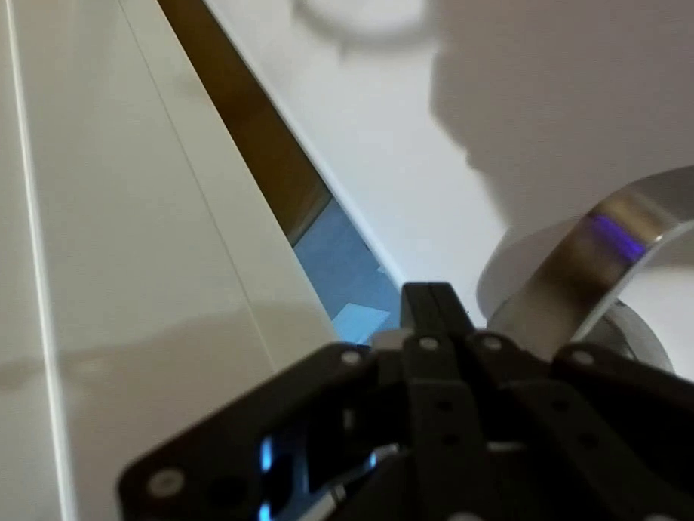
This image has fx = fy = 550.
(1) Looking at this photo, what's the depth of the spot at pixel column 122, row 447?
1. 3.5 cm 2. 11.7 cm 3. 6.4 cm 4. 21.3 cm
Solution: 4
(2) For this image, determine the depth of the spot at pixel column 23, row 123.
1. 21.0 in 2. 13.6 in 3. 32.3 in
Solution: 2
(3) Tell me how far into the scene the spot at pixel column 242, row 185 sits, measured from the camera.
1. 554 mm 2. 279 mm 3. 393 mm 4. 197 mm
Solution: 3
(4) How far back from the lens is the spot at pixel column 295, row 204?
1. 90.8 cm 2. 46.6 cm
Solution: 2
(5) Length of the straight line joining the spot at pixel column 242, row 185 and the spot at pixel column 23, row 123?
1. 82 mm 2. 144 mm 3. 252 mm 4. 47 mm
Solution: 2
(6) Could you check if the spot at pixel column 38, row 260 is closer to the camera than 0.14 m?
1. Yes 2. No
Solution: 2
